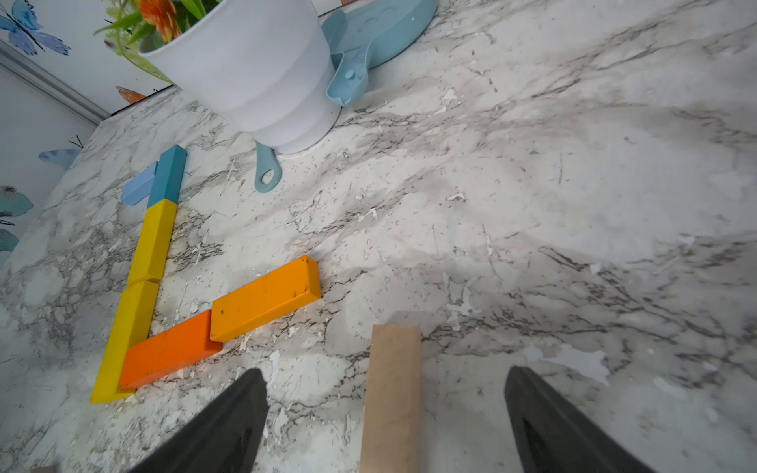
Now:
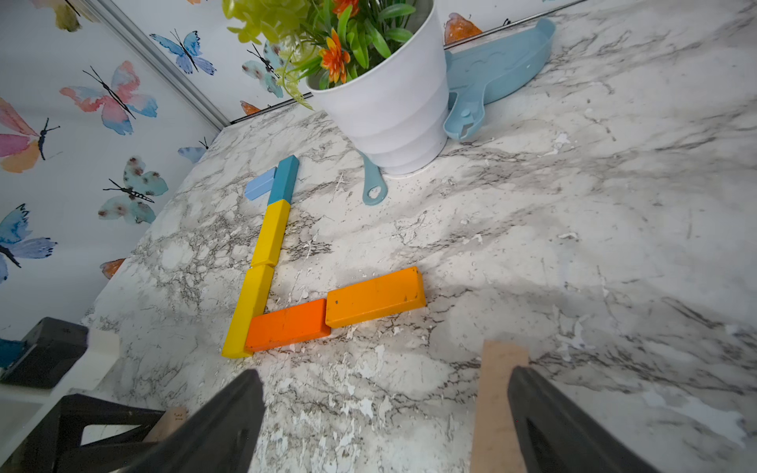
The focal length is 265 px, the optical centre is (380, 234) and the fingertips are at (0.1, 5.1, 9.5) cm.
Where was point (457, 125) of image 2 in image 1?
[342, 88]
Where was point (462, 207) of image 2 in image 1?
[357, 181]
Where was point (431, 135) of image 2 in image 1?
[316, 103]
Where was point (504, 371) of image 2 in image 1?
[391, 356]
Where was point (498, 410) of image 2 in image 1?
[388, 401]
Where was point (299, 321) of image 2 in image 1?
[180, 342]
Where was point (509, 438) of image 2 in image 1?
[397, 430]
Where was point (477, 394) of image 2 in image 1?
[366, 388]
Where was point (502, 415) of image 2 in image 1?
[390, 406]
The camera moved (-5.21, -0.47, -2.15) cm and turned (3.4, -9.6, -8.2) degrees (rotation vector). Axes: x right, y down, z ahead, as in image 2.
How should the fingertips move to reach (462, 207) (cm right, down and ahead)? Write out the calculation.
In image 1: (357, 181)
Lens distortion: small
Corrected for the turn = (357, 181) rotated by (-3.4, 9.6, 8.2) degrees = (408, 198)
Disparity in x = 408 - 462 = -54 px
Pixels from centre = 408 - 380 = 28 px
Depth = (focal length · move right - pixels from centre · move ahead) / disparity = (265 · (-5.21) - 28 · (-2.15)) / (-54) = (-1380.65 - (-60.2)) / (-54) = -1320.45 / (-54) = 24.5 cm
Right of the camera ≈ 7.6 cm
Down from the camera ≈ -2.3 cm
From the fingertips = (right, down, depth) - fingertips = (7.6, -2.3, 24.5) - (0.1, 5.1, 9.5) = (7.5, -7.4, 15.0) cm
If I closed now, would that point be between the fingertips? no
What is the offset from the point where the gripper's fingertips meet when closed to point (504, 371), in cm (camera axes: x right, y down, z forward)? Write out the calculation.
In image 1: (391, 356)
Lens distortion: small
Corrected for the turn = (391, 356) rotated by (-3.4, 9.6, 8.2) degrees = (417, 381)
Disparity in x = 417 - 504 = -87 px
Pixels from centre = 417 - 380 = 37 px
Depth = (focal length · move right - pixels from centre · move ahead) / disparity = (265 · (-5.21) - 37 · (-2.15)) / (-87) = (-1380.65 - (-79.55)) / (-87) = -1301.1 / (-87) = 15.0 cm
Right of the camera ≈ 7.0 cm
Down from the camera ≈ 7.2 cm
From the fingertips = (right, down, depth) - fingertips = (7.0, 7.2, 15.0) - (0.1, 5.1, 9.5) = (6.9, 2.1, 5.5) cm
If I closed now, would that point be between the fingertips? no
